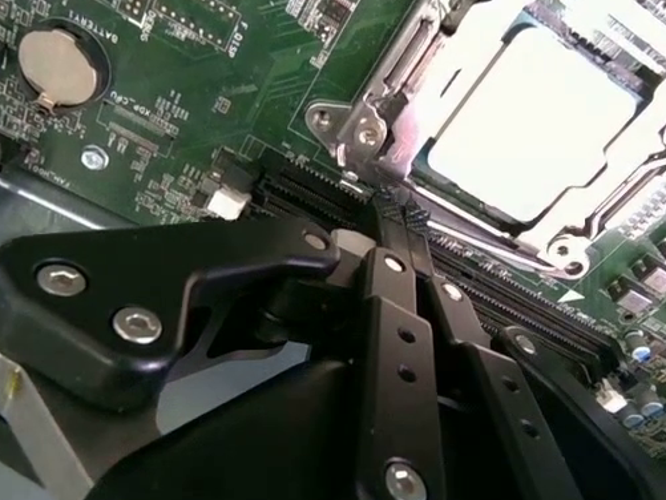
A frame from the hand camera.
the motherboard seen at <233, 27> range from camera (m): 0.136
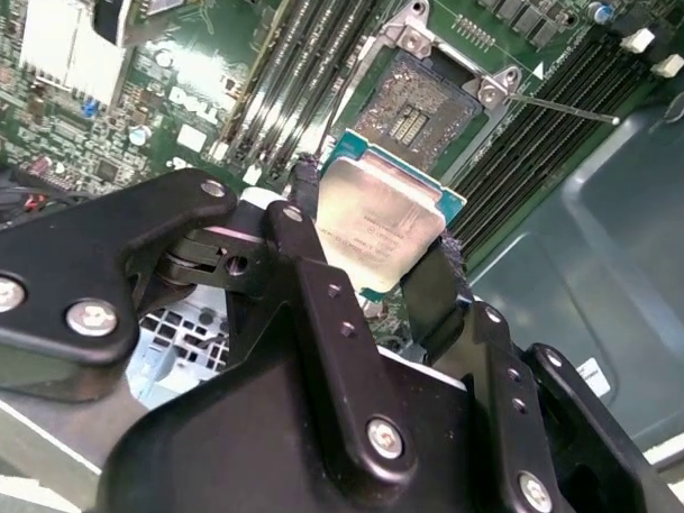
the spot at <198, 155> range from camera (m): 0.247
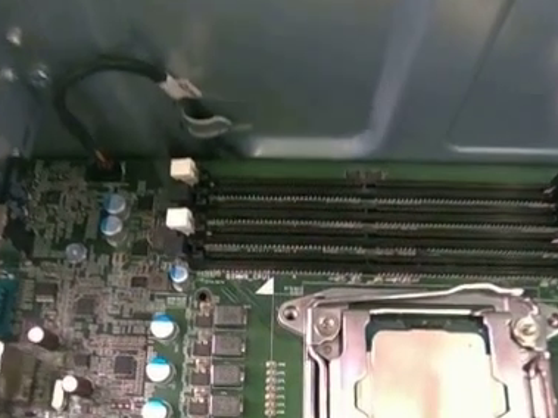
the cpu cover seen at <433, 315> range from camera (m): 0.204
